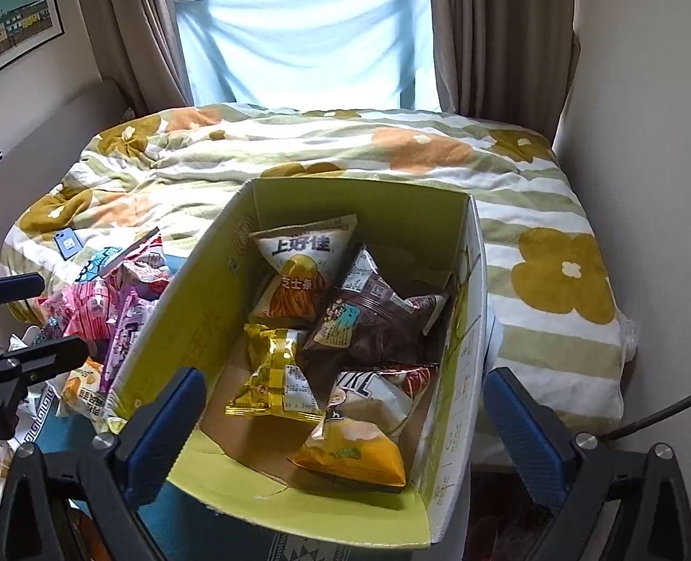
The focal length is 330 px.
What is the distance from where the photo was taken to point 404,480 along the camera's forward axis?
0.187 meters

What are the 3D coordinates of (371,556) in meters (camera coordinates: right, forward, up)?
(0.024, 0.211, -0.242)

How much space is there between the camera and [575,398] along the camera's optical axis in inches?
17.23

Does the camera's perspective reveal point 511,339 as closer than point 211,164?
Yes

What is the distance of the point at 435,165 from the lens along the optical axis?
0.845m

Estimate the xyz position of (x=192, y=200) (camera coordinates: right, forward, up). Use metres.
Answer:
(-0.456, 0.887, 0.238)

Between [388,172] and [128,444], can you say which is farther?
[388,172]

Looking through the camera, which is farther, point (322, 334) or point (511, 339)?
point (511, 339)

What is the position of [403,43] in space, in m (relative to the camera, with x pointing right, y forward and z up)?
(0.248, 1.102, 0.997)

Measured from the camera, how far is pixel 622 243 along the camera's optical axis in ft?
2.087

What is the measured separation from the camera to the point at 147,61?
1072mm

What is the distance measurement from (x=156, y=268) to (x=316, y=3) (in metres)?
1.312

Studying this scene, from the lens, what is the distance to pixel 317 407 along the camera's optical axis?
276mm

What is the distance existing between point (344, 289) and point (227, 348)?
5.92 inches

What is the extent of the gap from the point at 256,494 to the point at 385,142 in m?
0.906

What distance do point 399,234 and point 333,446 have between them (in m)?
0.232

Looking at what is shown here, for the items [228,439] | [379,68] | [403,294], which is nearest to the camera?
[228,439]

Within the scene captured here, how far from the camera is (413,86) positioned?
1260 mm

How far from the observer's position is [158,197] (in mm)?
937

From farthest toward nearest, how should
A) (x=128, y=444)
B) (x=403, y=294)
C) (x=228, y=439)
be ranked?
1. (x=403, y=294)
2. (x=228, y=439)
3. (x=128, y=444)

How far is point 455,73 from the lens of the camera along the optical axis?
1021 mm

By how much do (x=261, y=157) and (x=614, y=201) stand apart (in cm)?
107.0

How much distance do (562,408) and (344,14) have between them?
1.505m
